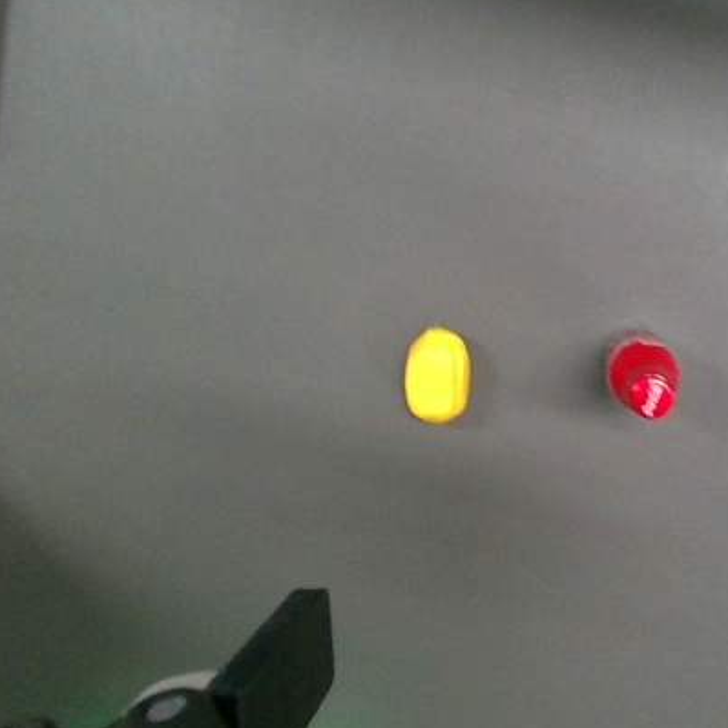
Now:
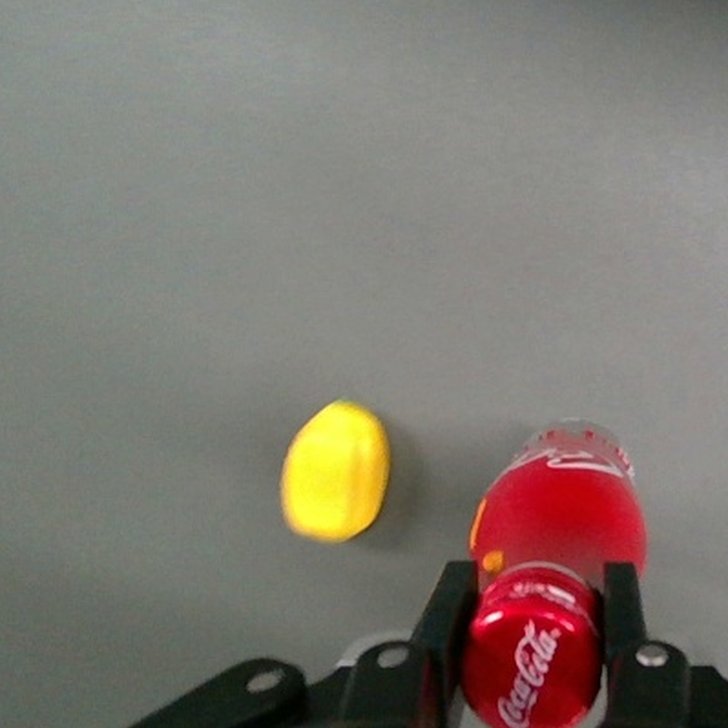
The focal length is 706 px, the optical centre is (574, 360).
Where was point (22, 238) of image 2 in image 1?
[178, 231]
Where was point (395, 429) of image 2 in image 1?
[472, 344]
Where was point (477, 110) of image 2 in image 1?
[509, 115]
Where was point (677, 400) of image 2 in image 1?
[664, 306]
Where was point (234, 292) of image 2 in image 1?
[345, 258]
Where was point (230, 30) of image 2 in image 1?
[321, 65]
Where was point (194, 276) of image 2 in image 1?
[313, 248]
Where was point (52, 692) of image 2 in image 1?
[242, 552]
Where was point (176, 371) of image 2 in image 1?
[307, 318]
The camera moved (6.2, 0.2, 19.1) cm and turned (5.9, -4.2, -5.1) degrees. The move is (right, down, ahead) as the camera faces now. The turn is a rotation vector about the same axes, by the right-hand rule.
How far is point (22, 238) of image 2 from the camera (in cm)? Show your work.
Same point in image 1: (178, 231)
Lens distortion: small
With the camera's turn undone = (178, 231) rotated by (-5.9, 4.2, 5.1) degrees = (258, 278)
Parallax in x = 258 - 22 = 236 px
Pixels from centre = 258 - 574 = -316 px
Depth = (focal length * move right - pixels from centre * move ahead) / parallax = (706 * 6.2 - (-316) * 19.1) / 236 = (4377.2 - (-6035.6)) / 236 = 10412.8 / 236 = 44.1 cm
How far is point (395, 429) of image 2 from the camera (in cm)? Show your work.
Same point in image 1: (472, 344)
Lens distortion: small
With the camera's turn undone = (472, 344) rotated by (-5.9, 4.2, 5.1) degrees = (523, 410)
Parallax in x = 523 - 395 = 128 px
Pixels from centre = 523 - 574 = -51 px
Depth = (focal length * move right - pixels from centre * move ahead) / parallax = (706 * 6.2 - (-51) * 19.1) / 128 = (4377.2 - (-974.1)) / 128 = 5351.3 / 128 = 41.8 cm
